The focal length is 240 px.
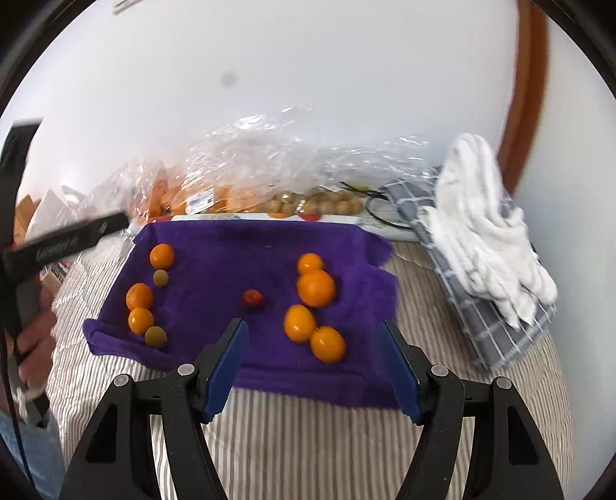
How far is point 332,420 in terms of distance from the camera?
187mm

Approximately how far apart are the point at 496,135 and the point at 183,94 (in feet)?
2.136

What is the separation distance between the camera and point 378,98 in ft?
1.105

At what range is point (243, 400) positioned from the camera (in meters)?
0.198

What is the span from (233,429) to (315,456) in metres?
0.081

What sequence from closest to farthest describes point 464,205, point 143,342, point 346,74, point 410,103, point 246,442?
point 246,442, point 143,342, point 464,205, point 346,74, point 410,103

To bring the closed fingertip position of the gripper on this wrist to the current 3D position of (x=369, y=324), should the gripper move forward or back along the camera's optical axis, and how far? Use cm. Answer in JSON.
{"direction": "forward", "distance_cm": 9.0}

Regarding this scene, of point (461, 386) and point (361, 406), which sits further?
point (361, 406)

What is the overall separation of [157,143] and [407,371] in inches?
21.14

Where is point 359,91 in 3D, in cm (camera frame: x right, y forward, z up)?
(8.2, 32.9, 29.6)

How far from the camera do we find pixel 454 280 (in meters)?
0.246

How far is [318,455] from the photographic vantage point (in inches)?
6.38

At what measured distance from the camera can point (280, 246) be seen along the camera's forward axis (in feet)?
1.065

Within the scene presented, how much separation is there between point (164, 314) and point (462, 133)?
610mm

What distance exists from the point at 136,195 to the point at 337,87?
40.7 centimetres

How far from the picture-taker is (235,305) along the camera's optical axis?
0.265 metres

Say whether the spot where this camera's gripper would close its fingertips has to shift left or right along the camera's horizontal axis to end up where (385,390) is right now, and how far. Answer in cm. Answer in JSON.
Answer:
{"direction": "right", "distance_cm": 6.4}

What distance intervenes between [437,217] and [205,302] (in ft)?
1.022

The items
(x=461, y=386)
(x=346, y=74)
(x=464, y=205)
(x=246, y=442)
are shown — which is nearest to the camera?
(x=461, y=386)

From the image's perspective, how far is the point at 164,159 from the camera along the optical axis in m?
0.385

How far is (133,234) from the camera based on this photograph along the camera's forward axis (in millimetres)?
337

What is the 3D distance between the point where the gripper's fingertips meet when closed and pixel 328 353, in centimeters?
9.4

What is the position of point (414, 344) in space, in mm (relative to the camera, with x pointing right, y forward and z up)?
(115, 239, -93)

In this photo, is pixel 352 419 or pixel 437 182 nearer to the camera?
pixel 352 419

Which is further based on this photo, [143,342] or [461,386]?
[143,342]

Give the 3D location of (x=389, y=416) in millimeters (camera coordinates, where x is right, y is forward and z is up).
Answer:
(74, 186, -151)

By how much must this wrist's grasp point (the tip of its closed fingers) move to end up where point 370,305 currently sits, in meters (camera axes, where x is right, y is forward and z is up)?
(0.057, 0.102, -0.007)
